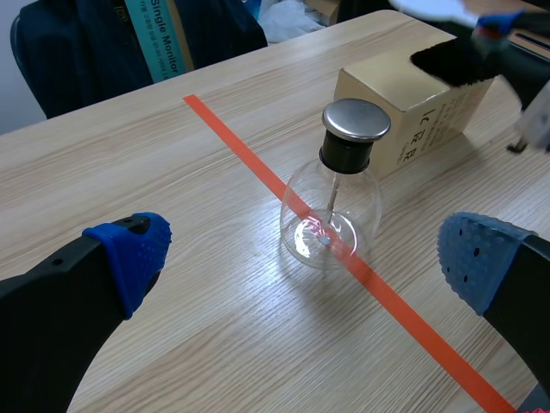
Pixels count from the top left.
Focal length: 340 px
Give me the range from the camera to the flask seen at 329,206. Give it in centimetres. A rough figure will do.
Approx. 28 centimeters
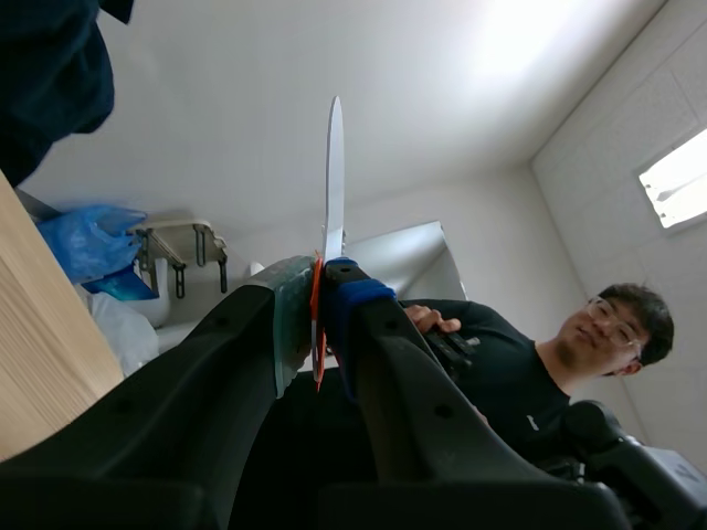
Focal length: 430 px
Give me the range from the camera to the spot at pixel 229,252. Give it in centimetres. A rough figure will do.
Approx. 256 centimeters
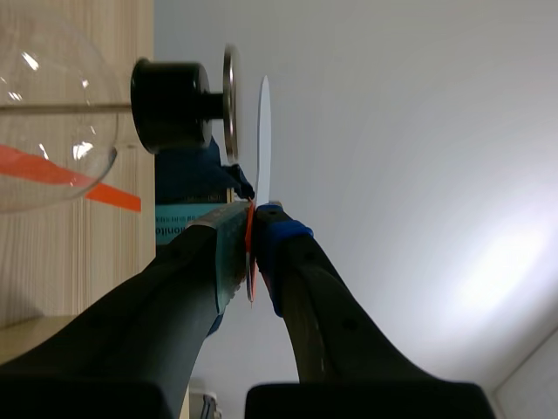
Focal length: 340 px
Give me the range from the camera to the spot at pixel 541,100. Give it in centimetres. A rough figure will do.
Approx. 102 centimeters
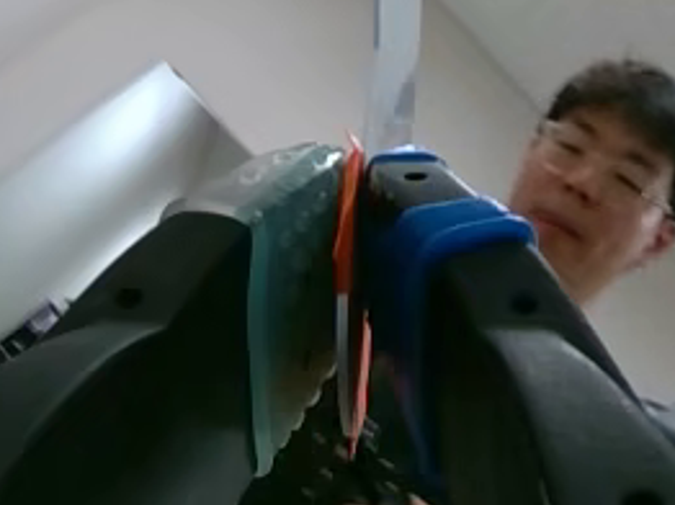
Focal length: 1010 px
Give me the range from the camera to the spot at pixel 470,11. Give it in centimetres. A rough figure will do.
Approx. 261 centimeters
